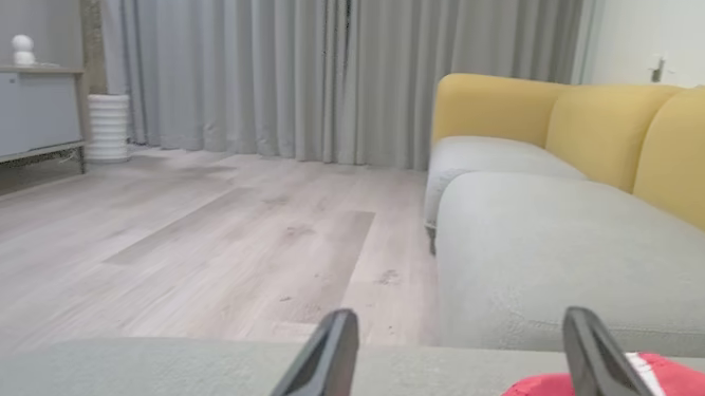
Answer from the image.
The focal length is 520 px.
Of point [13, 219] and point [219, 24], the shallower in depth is point [13, 219].
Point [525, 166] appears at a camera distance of one hundred seventy-three centimetres.
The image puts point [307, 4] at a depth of three hundred sixty-two centimetres.
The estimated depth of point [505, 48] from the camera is three hundred fifty centimetres.
